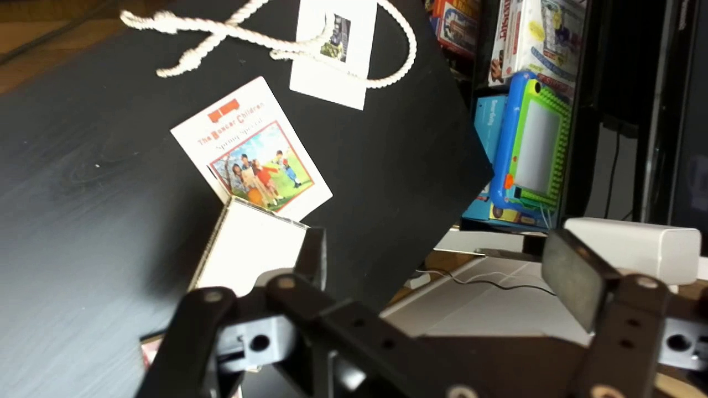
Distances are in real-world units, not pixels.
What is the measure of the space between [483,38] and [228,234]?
2.966 feet

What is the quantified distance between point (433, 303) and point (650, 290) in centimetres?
127.4

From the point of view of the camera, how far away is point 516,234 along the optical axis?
108.2 centimetres

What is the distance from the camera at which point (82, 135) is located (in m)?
0.434

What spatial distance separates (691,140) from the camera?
2.791 ft

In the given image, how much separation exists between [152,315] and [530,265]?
1.008 meters

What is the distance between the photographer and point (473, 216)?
0.981 m

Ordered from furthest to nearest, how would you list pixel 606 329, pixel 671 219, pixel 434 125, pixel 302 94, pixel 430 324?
pixel 430 324 > pixel 671 219 > pixel 434 125 > pixel 302 94 > pixel 606 329

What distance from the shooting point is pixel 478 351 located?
0.090m

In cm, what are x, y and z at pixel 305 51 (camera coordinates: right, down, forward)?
(-7.2, -20.9, 56.6)

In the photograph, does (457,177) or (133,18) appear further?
(457,177)

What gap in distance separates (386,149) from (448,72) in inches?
7.96

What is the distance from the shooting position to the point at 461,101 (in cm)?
77.4

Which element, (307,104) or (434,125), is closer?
(307,104)

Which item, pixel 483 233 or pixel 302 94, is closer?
pixel 302 94

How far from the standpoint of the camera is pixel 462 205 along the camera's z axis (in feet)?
2.653

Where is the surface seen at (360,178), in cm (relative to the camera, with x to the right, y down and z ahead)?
(0.5, -3.5, 65.5)

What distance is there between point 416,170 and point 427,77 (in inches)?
6.49

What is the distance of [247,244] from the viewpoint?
0.451 m

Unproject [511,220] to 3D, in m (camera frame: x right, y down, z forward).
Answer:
(0.385, 0.051, 1.015)

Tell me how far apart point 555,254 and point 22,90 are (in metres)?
0.493

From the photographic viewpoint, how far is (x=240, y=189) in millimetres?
534

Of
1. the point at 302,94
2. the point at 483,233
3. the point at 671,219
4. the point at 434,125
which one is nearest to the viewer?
the point at 302,94
